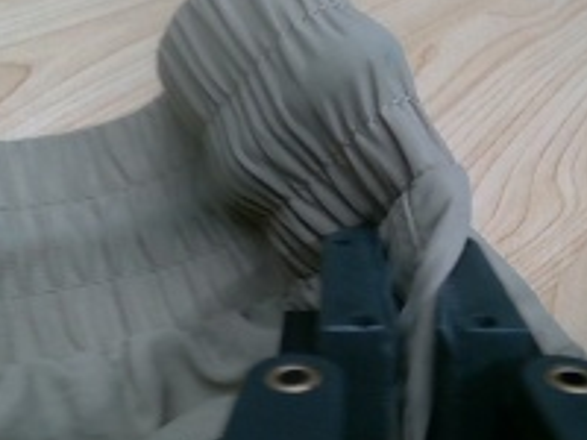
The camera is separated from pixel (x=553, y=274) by 20 centimeters.
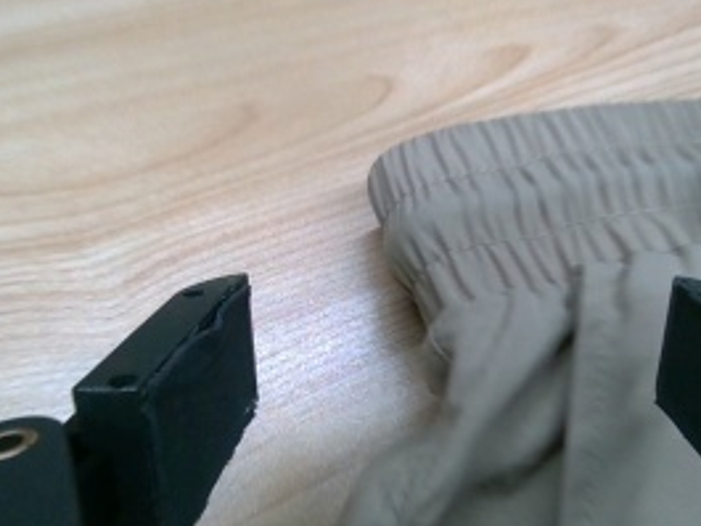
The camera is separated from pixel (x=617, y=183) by 15 centimeters.
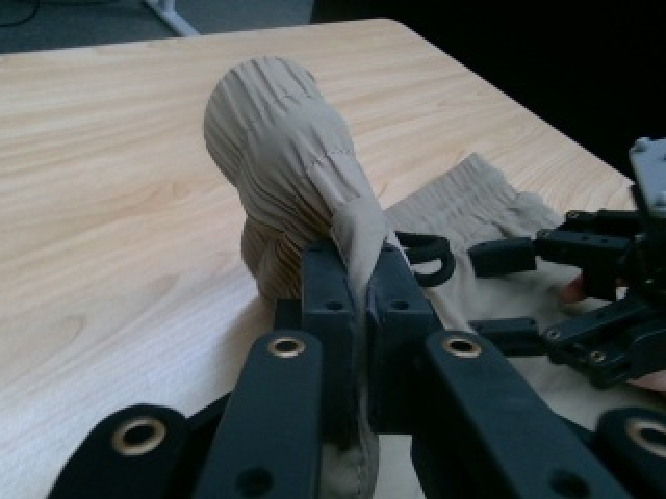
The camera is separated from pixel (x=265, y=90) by 12 centimeters.
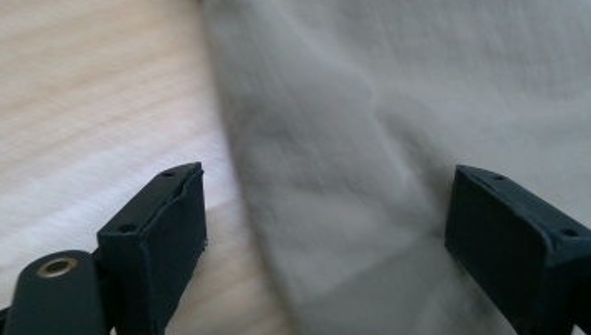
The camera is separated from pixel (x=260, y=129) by 10 centimeters.
